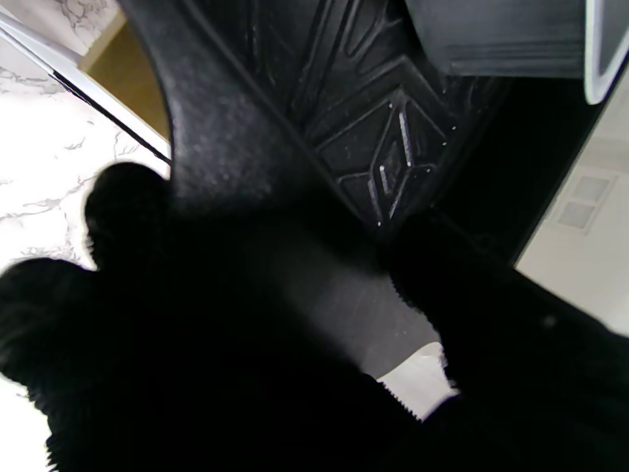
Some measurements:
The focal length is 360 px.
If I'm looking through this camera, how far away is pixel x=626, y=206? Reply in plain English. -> Around 0.495 m.
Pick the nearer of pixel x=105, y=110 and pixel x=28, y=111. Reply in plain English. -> Should be pixel x=28, y=111.
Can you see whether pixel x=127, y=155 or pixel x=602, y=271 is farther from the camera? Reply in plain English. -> My answer is pixel x=602, y=271.
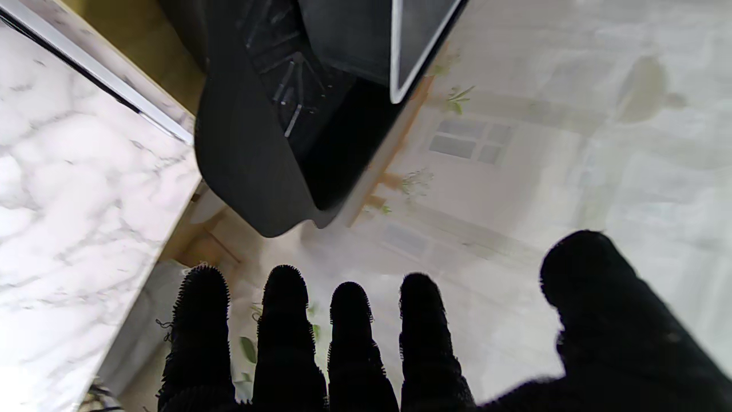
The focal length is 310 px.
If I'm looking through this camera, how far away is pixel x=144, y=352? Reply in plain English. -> Around 0.641 m.
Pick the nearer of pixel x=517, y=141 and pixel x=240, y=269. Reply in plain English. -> Should be pixel x=517, y=141.
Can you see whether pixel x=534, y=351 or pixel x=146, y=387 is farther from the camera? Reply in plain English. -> My answer is pixel x=146, y=387.
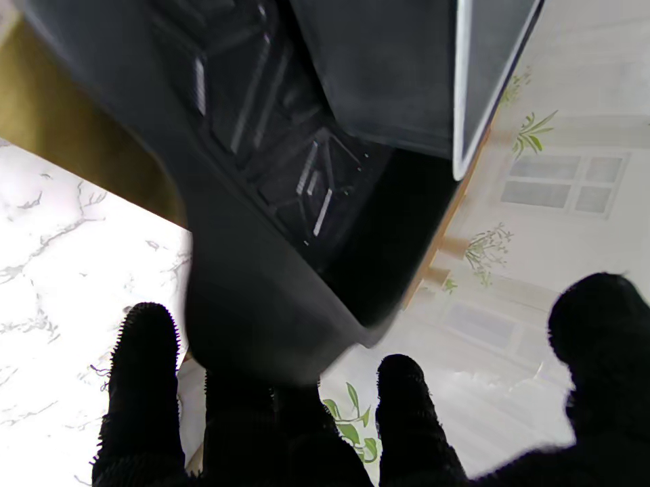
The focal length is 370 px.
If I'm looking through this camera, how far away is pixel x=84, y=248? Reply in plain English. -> Around 0.304 m.
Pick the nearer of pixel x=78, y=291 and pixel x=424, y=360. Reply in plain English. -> Should be pixel x=78, y=291.
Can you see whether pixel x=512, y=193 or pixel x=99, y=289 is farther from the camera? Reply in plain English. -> My answer is pixel x=512, y=193.
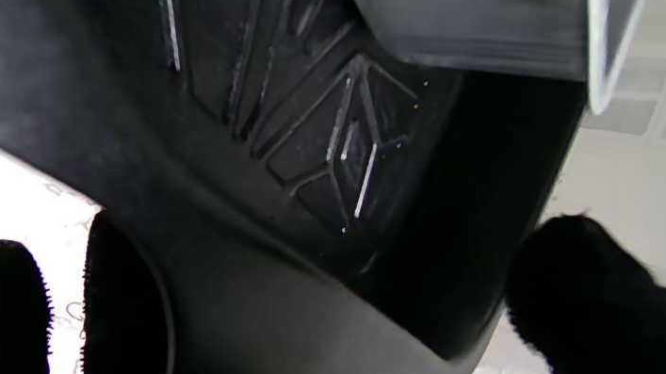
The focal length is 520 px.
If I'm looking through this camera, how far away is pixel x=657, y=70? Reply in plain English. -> Around 0.555 m.
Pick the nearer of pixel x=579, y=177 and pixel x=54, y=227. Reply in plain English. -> Should be pixel x=54, y=227.
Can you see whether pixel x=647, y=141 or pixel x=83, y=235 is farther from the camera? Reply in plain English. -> My answer is pixel x=647, y=141.
